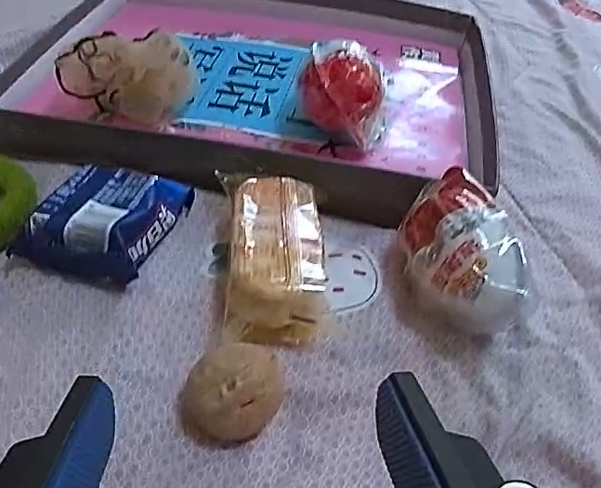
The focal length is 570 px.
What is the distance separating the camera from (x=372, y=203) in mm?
279

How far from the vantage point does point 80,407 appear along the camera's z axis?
0.100 metres

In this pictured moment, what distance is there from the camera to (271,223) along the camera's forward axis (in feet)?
0.780

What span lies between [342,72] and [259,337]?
154 mm

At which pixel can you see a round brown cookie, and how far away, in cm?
[234, 391], 18.0 cm

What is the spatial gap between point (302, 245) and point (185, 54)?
0.143 m

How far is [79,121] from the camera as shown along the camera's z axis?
281 mm

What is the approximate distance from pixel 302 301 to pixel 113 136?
143mm

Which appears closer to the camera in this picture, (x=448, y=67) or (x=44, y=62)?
(x=44, y=62)

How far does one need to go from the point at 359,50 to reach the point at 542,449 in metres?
0.225

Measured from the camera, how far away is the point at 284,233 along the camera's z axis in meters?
0.233

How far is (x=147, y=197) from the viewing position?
0.251 meters

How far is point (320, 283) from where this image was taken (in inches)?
8.50

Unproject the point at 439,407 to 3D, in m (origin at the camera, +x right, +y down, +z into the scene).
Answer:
(0.055, 0.063, 0.212)

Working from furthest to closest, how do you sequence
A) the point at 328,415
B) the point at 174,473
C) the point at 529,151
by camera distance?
1. the point at 529,151
2. the point at 328,415
3. the point at 174,473

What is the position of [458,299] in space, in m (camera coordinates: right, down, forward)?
(0.062, 0.022, 0.218)

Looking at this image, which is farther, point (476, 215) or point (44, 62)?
point (44, 62)

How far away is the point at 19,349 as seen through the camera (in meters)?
0.207
